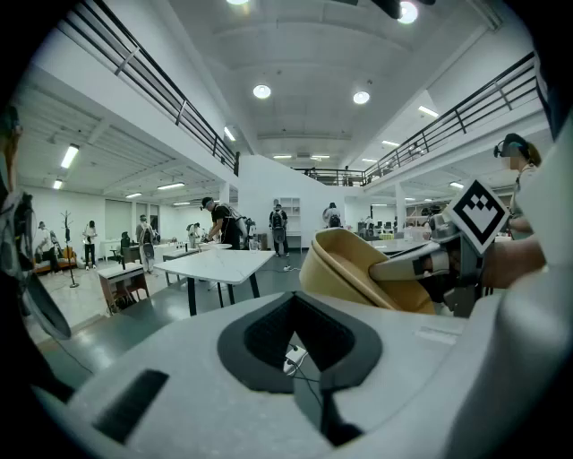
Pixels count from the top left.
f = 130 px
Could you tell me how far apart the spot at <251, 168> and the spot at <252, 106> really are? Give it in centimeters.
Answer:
303 centimeters.
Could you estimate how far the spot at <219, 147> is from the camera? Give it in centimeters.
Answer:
381 centimeters.
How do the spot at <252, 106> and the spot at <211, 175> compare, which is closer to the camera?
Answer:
The spot at <211, 175>.
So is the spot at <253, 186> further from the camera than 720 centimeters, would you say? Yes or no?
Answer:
No.
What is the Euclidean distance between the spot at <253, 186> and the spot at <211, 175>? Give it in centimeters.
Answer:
176 centimeters.
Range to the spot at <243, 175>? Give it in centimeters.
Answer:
495 centimeters.
